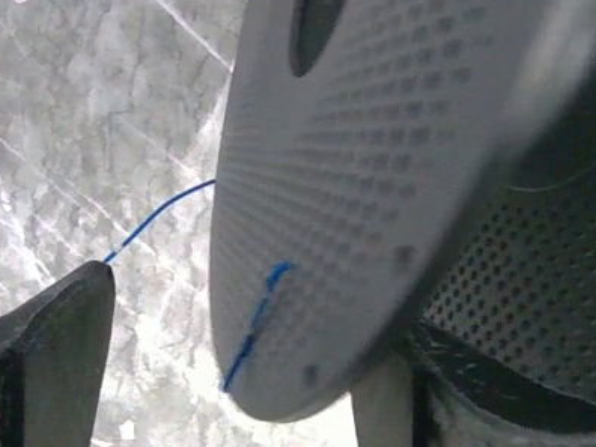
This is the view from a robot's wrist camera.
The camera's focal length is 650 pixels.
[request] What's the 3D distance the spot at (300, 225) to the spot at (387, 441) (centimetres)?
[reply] 3.7cm
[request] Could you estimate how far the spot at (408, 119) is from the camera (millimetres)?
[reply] 79mm
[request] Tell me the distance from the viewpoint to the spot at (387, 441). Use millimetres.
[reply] 100mm
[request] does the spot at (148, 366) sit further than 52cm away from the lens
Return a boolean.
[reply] false
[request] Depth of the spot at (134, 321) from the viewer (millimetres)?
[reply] 263mm
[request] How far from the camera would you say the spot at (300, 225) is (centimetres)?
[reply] 11.1cm
